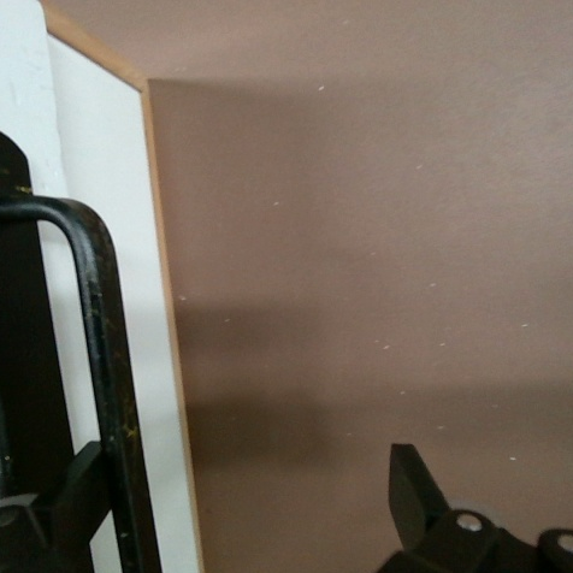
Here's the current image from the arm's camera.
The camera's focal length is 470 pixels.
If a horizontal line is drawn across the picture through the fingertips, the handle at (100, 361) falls above it.
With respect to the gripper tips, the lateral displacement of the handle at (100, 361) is 0.040 m left.
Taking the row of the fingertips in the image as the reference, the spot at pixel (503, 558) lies below it.
